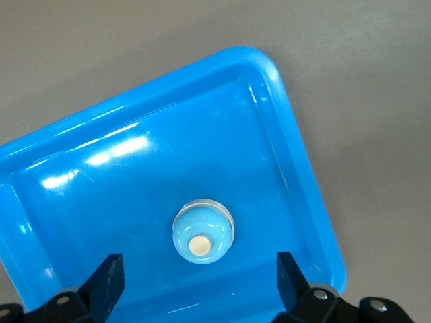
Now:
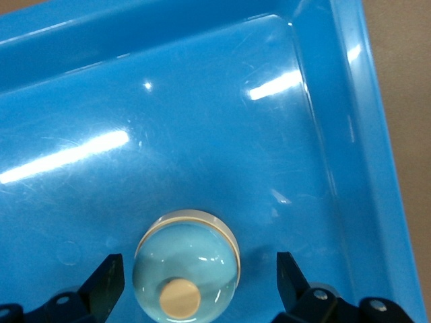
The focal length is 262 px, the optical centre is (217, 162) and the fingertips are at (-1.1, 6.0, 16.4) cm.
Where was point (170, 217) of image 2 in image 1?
[190, 203]
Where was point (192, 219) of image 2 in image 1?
[203, 204]
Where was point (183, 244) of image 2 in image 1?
[199, 218]
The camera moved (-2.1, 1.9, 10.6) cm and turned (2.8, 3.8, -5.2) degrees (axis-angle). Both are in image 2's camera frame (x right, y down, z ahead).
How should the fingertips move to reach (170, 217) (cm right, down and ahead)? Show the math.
Match in image 1: (190, 203)
Lens distortion: small
Corrected for the turn = (190, 203) rotated by (-2.8, -3.8, 5.2) degrees = (168, 213)
Shift in y = 213 - 217 = -4 px, too small to triangulate
Estimated depth ≈ 15.5 cm
Right of the camera = (x - centre x) * depth / focal length = (170 - 217) * 15.5 / 262 = -2.8 cm
Down from the camera = (y - centre y) * depth / focal length = (217 - 162) * 15.5 / 262 = 3.3 cm
Offset = (right, down, depth) - fingertips = (-2.8, 3.3, 15.5) - (-1.1, 6.0, 16.4) = (-1.7, -2.7, -0.9) cm
Is that point where the fingertips would close? no
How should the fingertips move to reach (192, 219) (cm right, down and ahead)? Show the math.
Match in image 1: (203, 204)
Lens distortion: small
Corrected for the turn = (203, 204) rotated by (-2.8, -3.8, 5.2) degrees = (181, 215)
Shift in x = 181 - 192 = -11 px
Pixels from centre = 181 - 217 = -36 px
Depth = (focal length * move right - pixels from centre * move ahead) / shift = (262 * (-2.1) - (-36) * 10.6) / (-11) = (-550.2 - (-381.6)) / (-11) = -168.6 / (-11) = 15.3 cm
Right of the camera = (x - centre x) * depth / focal length = (192 - 217) * 15.3 / 262 = -1.5 cm
Down from the camera = (y - centre y) * depth / focal length = (219 - 162) * 15.3 / 262 = 3.3 cm
Offset = (right, down, depth) - fingertips = (-1.5, 3.3, 15.3) - (-1.1, 6.0, 16.4) = (-0.4, -2.7, -1.1) cm
Is that point where the fingertips would close? no
